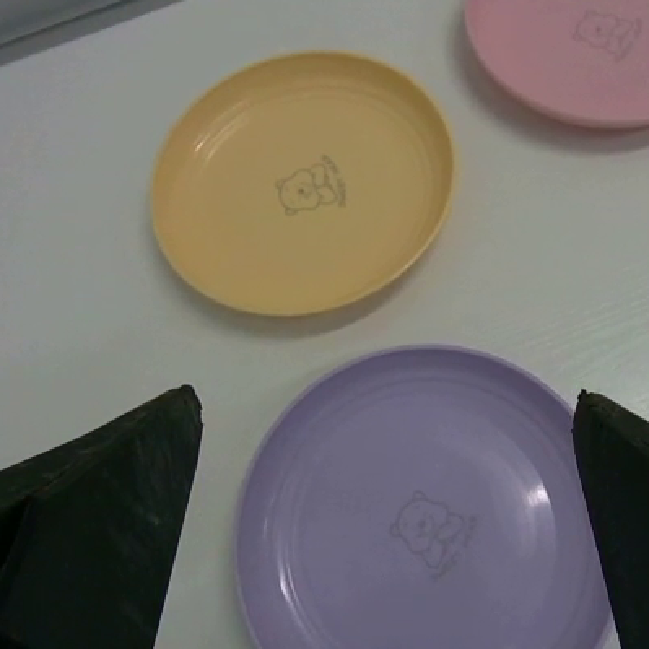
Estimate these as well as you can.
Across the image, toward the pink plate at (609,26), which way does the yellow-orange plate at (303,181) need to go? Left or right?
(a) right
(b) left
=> (a)
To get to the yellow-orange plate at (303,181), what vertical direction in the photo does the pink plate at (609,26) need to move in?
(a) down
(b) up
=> (a)
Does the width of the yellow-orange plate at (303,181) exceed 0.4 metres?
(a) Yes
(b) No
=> (b)
